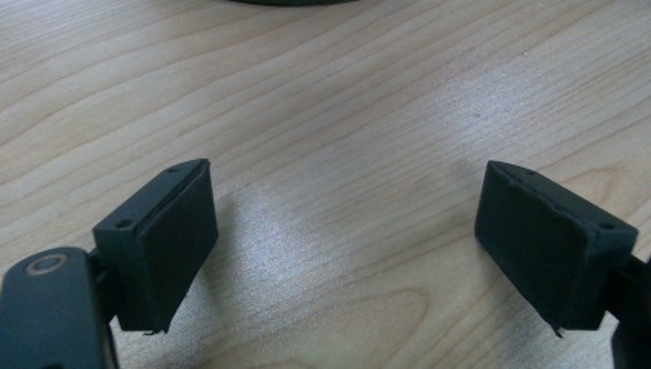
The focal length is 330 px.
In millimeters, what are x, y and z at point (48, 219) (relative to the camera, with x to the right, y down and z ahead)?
(-85, 11, 102)

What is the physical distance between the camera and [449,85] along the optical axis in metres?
0.124

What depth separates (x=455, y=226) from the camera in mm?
102

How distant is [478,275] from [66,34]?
17.6cm

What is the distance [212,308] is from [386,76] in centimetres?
9.8

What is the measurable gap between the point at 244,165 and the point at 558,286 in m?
0.089

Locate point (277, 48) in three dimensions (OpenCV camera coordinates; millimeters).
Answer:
(-19, -54, 131)

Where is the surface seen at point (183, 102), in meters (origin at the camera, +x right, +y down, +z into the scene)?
(-0.051, -0.030, 0.120)

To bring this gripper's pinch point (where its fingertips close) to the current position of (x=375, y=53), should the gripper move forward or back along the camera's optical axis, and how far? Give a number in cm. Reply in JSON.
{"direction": "forward", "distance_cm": 1.9}

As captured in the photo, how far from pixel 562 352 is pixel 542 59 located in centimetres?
10.5

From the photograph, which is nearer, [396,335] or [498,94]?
[396,335]

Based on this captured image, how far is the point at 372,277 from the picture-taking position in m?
0.095

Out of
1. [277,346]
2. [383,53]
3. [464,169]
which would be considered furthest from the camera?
[383,53]

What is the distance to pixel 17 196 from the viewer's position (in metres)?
0.105

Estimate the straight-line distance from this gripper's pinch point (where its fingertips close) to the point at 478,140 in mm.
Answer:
46

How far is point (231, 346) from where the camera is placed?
8.8 cm

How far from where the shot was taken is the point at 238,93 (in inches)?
4.79

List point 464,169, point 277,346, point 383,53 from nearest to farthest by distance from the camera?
point 277,346
point 464,169
point 383,53

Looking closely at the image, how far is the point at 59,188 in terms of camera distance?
0.347 feet

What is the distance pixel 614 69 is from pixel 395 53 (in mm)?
85

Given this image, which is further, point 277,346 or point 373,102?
point 373,102

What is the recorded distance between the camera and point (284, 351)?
87mm

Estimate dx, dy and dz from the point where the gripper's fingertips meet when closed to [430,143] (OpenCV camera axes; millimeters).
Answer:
(26, -16, 2)

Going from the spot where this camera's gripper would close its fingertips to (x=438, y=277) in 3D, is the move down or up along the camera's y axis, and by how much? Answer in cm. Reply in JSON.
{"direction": "down", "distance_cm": 2.5}

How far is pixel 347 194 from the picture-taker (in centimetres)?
10.6

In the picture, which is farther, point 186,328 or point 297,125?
point 297,125

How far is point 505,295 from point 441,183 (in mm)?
37
